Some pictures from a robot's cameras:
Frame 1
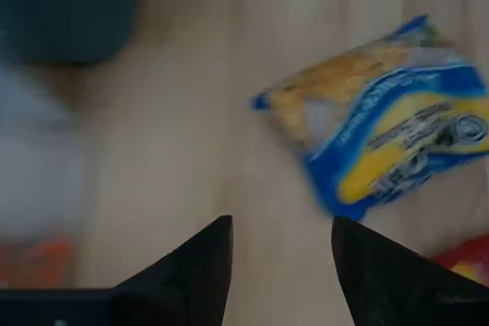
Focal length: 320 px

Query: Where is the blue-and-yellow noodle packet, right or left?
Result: right
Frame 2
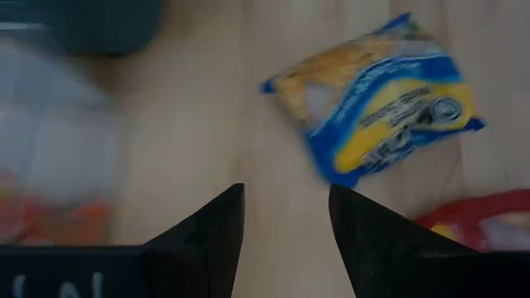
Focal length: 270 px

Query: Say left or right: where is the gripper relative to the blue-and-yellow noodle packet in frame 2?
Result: left
